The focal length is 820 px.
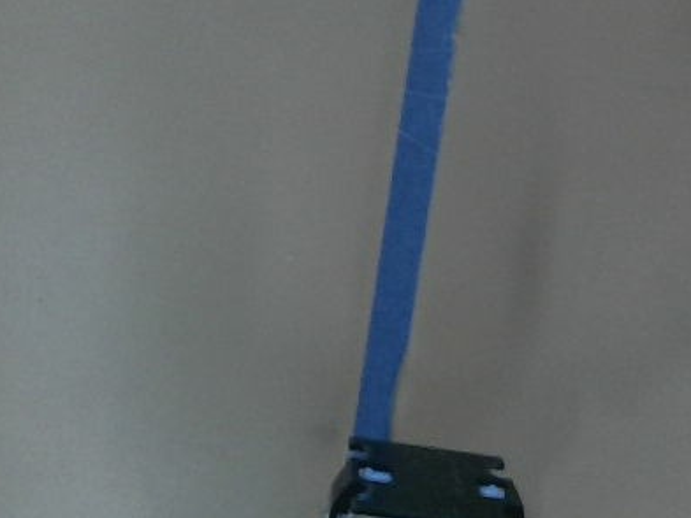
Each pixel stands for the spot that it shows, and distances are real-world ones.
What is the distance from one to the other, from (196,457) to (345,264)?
0.200 ft

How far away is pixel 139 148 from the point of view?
7.66 inches

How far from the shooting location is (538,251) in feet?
0.623

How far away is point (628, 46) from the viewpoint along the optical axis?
0.184 metres

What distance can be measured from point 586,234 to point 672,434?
0.052m

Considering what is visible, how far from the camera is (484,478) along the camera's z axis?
0.160 m

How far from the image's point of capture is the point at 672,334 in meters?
0.189

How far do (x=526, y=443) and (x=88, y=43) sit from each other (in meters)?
0.140

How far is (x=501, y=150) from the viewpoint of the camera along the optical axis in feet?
0.617

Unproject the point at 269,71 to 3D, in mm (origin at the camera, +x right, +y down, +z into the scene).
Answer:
(-17, -43, 190)

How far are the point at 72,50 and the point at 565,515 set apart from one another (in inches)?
6.36

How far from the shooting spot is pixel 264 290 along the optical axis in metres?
0.196

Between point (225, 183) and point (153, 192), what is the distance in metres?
0.018

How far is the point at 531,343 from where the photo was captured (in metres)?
0.192

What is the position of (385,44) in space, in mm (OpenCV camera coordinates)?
(9, -49, 188)

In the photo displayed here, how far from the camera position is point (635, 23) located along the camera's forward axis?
18.3cm

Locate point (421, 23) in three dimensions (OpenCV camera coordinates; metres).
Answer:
(0.017, -0.053, 0.187)

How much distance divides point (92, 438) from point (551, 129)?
0.439ft
